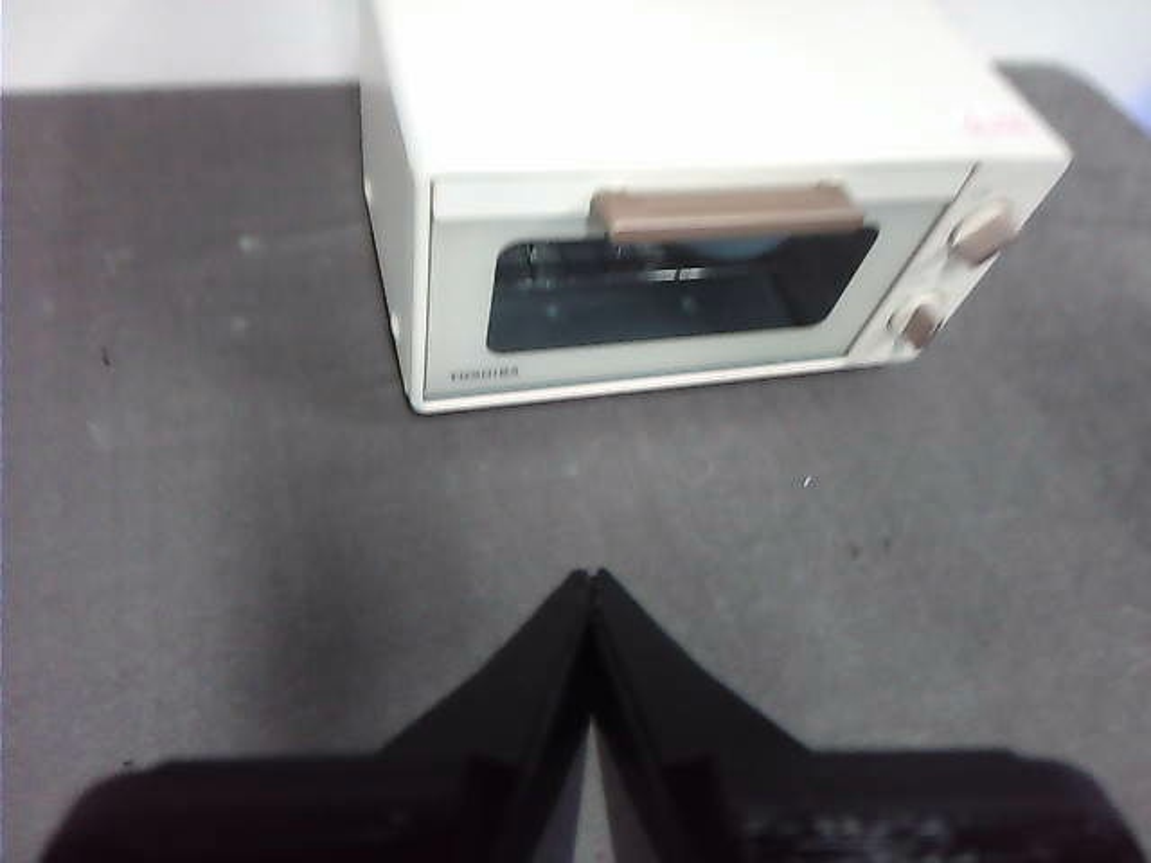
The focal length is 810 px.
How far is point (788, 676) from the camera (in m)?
0.463
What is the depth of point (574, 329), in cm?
47.2
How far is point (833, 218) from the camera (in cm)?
41.4
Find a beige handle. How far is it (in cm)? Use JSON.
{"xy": [637, 216], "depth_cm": 37.7}
